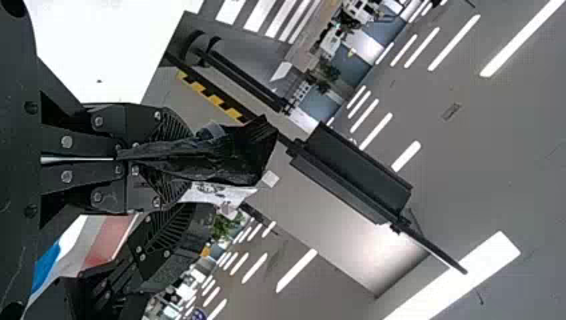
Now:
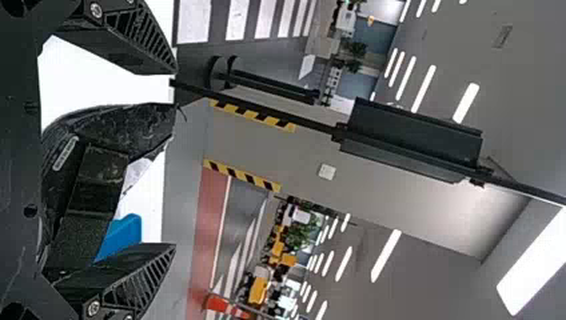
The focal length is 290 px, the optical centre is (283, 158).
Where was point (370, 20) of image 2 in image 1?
[351, 52]
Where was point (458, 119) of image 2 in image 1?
[396, 168]
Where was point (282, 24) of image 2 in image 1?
[273, 24]
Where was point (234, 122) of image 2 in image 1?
[196, 100]
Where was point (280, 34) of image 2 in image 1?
[268, 33]
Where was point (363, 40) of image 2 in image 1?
[339, 67]
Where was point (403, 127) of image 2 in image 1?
[352, 162]
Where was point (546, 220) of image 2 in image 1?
[435, 275]
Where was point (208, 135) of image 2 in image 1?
[165, 104]
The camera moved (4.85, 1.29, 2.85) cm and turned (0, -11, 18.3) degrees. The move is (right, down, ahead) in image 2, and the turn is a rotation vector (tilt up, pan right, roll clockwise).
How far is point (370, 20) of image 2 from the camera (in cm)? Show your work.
Match in image 1: (351, 52)
Lens distortion: small
With the camera's turn undone = (351, 52) rotated by (0, 11, -18.3) degrees = (372, 20)
Parallax in x = 372 − 370 = 2 px, too small to triangulate
Depth by eye ≈ 1085.8 cm
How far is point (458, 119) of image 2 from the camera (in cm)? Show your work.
Match in image 1: (396, 168)
Lens distortion: small
With the camera's turn undone = (396, 168) rotated by (0, 11, -18.3) degrees = (462, 120)
Parallax in x = 462 − 458 = 4 px, too small to triangulate
Depth by eye ≈ 386.8 cm
